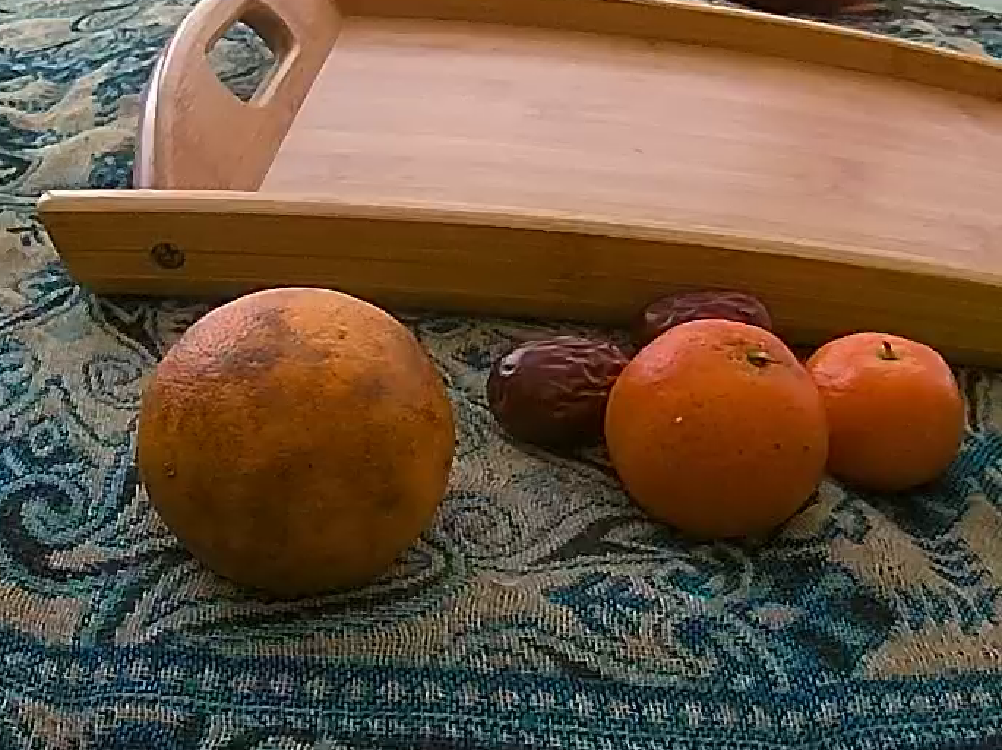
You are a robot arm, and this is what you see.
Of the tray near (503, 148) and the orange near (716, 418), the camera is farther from the tray.
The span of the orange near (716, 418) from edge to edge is 3.9 cm.
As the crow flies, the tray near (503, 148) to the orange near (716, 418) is 16.8 cm.
